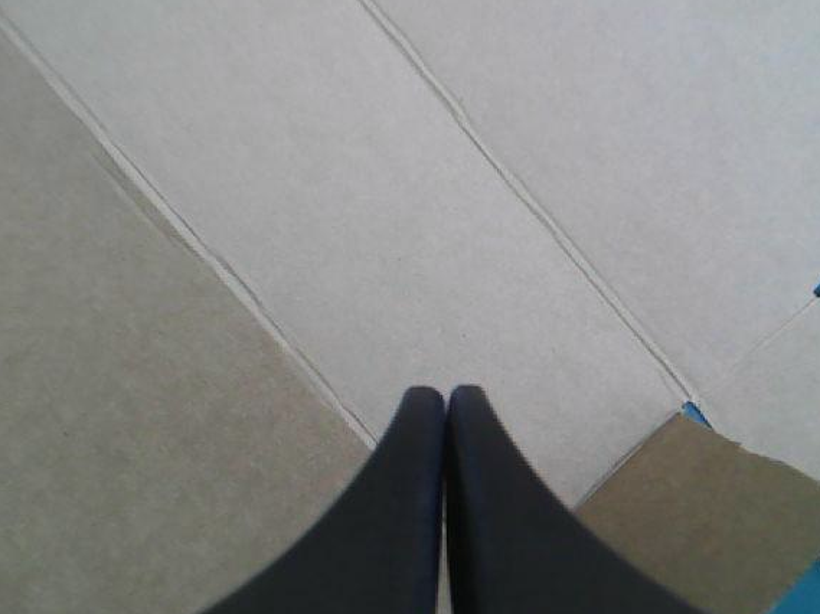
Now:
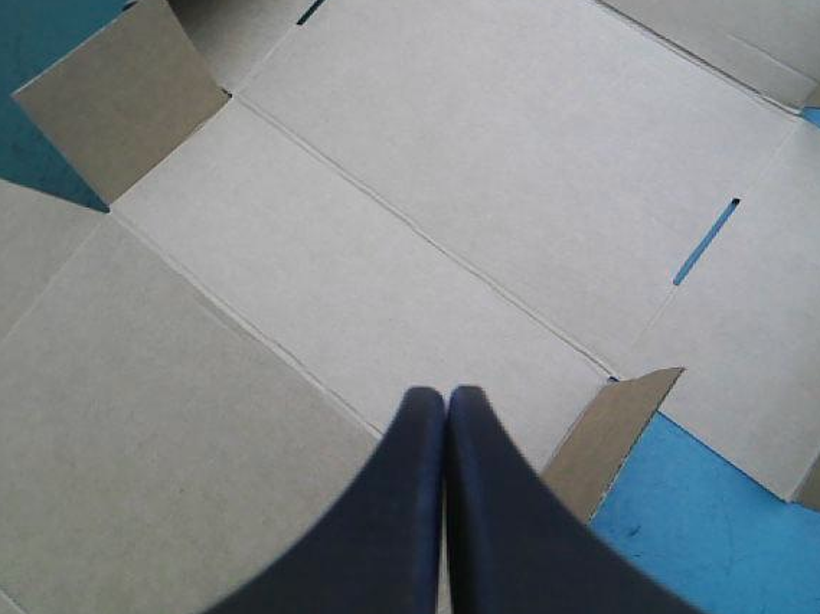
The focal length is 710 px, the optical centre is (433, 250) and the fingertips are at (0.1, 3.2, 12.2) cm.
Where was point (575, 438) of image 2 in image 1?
[622, 478]
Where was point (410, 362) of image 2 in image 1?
[417, 329]
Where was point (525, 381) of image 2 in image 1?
[572, 386]
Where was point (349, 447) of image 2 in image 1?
[312, 433]
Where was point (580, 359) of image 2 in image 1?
[654, 369]
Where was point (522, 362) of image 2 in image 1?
[574, 358]
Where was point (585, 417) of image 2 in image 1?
[639, 453]
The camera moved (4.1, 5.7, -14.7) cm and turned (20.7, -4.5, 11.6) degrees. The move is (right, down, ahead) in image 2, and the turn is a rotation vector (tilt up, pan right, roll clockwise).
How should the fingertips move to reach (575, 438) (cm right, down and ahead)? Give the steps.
Match in image 1: (622, 478)
Lens distortion: small
Without the rotation = (622, 478) rotated by (-20.7, 4.5, -11.6) degrees = (812, 761)
Parallax in y = 761 − 438 = 323 px
Pixels from centre = 761 − 250 = 511 px
Depth = (focal length × move down − pixels from centre × move ahead) / parallax = (710 × 5.7 − 511 × (-14.7)) / 323 = (4047 − (-7511.7)) / 323 = 11558.7 / 323 = 35.8 cm
Right of the camera = (x − centre x) × depth / focal length = (575 − 433) × 35.8 / 710 = 7.2 cm
Down from the camera = (y − centre y) × depth / focal length = (438 − 250) × 35.8 / 710 = 9.5 cm
Offset = (right, down, depth) − fingertips = (7.2, 9.5, 35.8) − (0.1, 3.2, 12.2) = (7.1, 6.3, 23.6) cm
If I closed now, would that point be between the fingertips? no
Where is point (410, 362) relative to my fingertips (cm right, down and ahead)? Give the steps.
Match in image 1: (417, 329)
Lens distortion: small
Without the rotation = (417, 329) rotated by (-20.7, 4.5, -11.6) degrees = (521, 607)
Parallax in y = 607 − 362 = 245 px
Pixels from centre = 607 − 250 = 357 px
Depth = (focal length × move down − pixels from centre × move ahead) / parallax = (710 × 5.7 − 357 × (-14.7)) / 245 = (4047 − (-5247.9)) / 245 = 9294.9 / 245 = 37.9 cm
Right of the camera = (x − centre x) × depth / focal length = (410 − 433) × 37.9 / 710 = -1.2 cm
Down from the camera = (y − centre y) × depth / focal length = (362 − 250) × 37.9 / 710 = 6.0 cm
Offset = (right, down, depth) − fingertips = (-1.2, 6.0, 37.9) − (0.1, 3.2, 12.2) = (-1.3, 2.8, 25.7) cm
If I closed now, would that point be between the fingertips? no
